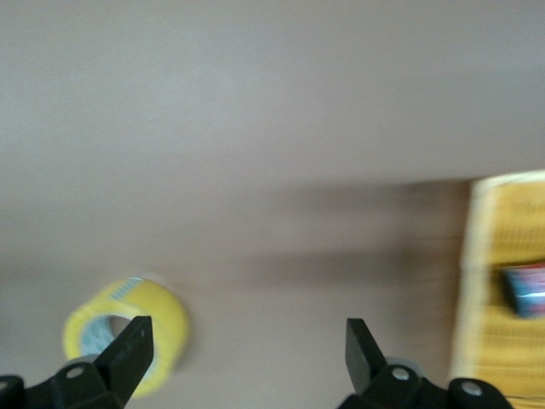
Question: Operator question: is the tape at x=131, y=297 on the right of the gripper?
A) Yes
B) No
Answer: B)

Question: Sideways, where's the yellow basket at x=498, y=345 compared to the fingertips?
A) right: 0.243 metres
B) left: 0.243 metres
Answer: A)

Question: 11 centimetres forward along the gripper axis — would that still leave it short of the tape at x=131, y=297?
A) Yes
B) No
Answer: A)

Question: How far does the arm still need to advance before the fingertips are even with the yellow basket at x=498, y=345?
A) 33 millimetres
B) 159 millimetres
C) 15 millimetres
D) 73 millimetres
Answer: B)

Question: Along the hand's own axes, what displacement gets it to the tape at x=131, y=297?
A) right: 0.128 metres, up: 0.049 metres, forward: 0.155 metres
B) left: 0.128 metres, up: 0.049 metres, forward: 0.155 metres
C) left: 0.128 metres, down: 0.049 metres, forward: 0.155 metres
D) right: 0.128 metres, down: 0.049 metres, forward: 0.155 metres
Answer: C)

